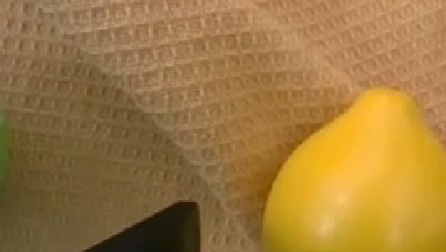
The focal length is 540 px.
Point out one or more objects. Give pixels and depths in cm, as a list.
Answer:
- orange-yellow waffle cloth (197,24): 11.1 cm
- yellow lemon (368,232): 9.6 cm

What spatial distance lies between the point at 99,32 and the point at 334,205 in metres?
0.06

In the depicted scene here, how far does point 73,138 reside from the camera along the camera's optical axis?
0.14 m

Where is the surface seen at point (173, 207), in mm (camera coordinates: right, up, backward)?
(-9, -15, -105)

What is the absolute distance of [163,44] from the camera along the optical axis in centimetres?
11.0

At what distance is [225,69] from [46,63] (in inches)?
1.92

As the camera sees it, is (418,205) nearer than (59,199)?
Yes

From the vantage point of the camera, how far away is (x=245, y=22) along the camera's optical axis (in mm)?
115

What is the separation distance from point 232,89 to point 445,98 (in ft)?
0.19

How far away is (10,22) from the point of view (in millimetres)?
141

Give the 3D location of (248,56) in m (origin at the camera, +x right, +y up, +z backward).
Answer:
(0.006, 0.015, -0.115)

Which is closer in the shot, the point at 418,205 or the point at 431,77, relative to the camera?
the point at 418,205

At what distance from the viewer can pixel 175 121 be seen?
113mm

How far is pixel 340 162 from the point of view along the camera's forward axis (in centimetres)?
10.1

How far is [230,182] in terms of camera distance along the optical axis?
0.390 ft

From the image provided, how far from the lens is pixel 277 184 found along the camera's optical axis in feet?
0.36

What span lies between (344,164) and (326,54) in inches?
1.68

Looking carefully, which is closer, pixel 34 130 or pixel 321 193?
pixel 321 193
